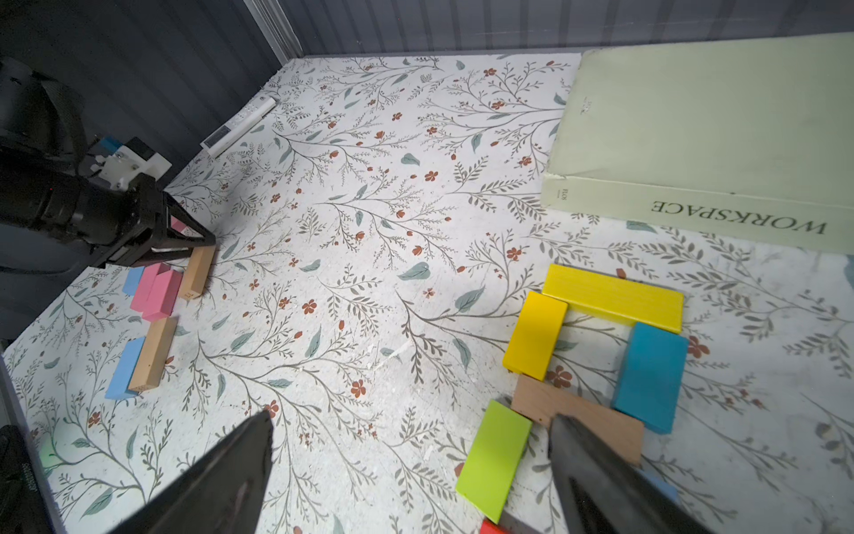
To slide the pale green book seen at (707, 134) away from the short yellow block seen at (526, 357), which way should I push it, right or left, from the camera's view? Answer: Right
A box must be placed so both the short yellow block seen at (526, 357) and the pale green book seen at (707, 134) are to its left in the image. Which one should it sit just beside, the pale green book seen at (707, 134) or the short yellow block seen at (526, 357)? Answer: The pale green book
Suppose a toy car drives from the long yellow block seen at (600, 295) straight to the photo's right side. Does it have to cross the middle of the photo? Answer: No
